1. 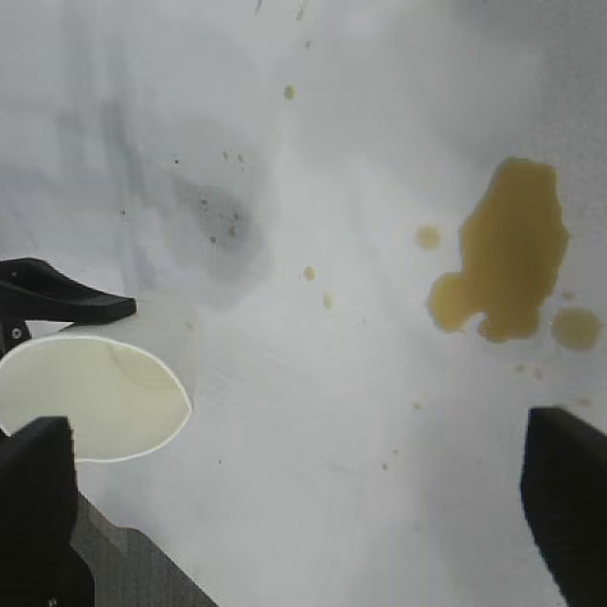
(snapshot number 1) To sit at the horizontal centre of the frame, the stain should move left.
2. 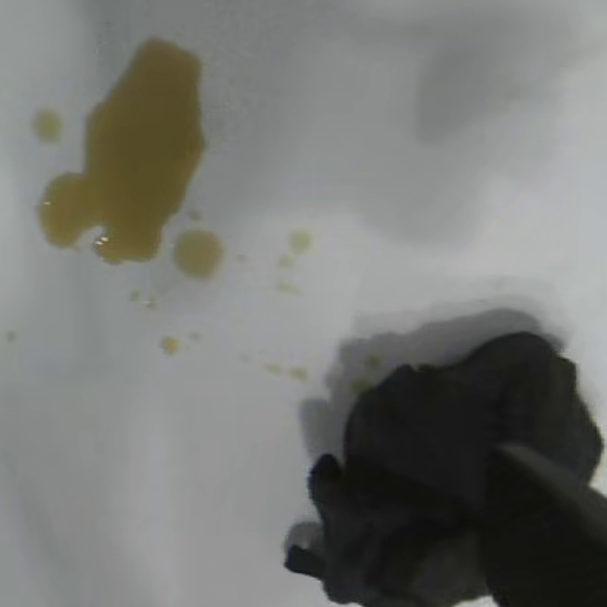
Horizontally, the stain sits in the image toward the left.
